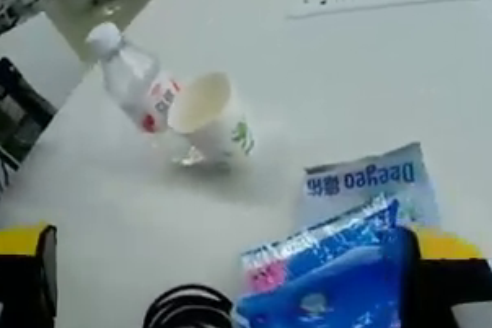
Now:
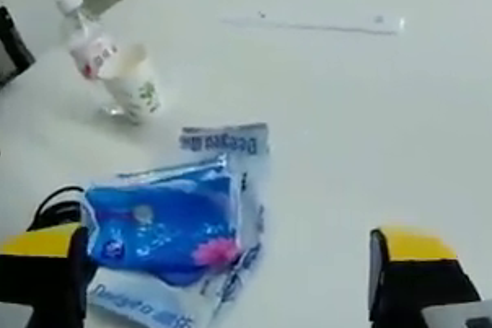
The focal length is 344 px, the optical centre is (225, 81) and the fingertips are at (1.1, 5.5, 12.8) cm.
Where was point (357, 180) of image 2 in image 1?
out of view
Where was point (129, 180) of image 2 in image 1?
[262, 256]
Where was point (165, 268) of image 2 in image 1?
out of view
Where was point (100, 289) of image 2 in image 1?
out of view
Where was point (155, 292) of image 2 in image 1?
out of view
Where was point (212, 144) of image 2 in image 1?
[354, 182]
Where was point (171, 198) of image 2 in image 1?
[349, 275]
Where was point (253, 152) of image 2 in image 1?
[410, 179]
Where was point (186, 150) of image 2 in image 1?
[320, 197]
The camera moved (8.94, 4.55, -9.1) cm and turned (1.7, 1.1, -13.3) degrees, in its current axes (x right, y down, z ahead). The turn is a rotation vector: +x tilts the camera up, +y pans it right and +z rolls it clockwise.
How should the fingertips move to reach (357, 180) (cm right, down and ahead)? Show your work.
Same point in image 1: out of view, so can't triangulate
Depth by eye ≈ 27.8 cm
Right of the camera ≈ 11.6 cm
Down from the camera ≈ 8.6 cm
From the fingertips = (right, down, depth) - fingertips = (11.6, 8.6, 27.8) - (1.1, 5.5, 12.8) = (10.5, 3.1, 15.0) cm
Between the fingers? no
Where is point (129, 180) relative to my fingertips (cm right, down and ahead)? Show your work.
Same point in image 1: (262, 256)
Lens distortion: too large to triangulate
Depth by eye ≈ 32.5 cm
Right of the camera ≈ -9.6 cm
Down from the camera ≈ 9.8 cm
From the fingertips = (right, down, depth) - fingertips = (-9.6, 9.8, 32.5) - (1.1, 5.5, 12.8) = (-10.7, 4.3, 19.7) cm
Between the fingers? no
